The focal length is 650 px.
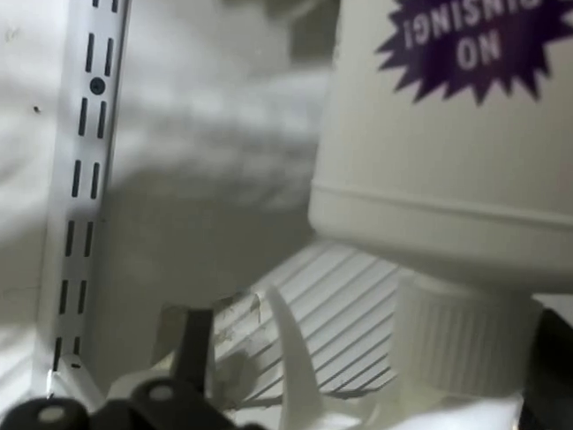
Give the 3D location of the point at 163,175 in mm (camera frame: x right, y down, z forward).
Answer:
(-71, -23, 373)

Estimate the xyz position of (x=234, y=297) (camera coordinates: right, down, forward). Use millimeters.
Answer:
(-34, 54, 420)

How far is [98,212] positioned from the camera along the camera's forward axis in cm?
33.5

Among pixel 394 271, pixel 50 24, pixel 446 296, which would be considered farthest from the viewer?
pixel 394 271

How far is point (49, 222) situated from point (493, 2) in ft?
0.90

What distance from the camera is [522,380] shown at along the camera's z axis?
0.473 ft

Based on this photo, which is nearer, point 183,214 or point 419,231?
point 419,231

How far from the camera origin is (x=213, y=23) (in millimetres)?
374

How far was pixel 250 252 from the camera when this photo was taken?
421mm

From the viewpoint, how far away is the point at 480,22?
0.374ft

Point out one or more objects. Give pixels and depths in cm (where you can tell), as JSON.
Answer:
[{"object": "curved trigger", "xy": [294, 365]}, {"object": "bottle", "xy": [519, 162], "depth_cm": 11.4}]

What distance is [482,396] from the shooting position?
0.464 ft

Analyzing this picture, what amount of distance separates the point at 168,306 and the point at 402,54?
0.970 feet

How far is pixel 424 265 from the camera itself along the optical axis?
5.11 inches

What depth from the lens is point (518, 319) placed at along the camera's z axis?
0.460ft

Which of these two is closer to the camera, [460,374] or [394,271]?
[460,374]

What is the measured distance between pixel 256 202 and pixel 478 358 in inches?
11.25

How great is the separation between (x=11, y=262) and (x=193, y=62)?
149 mm
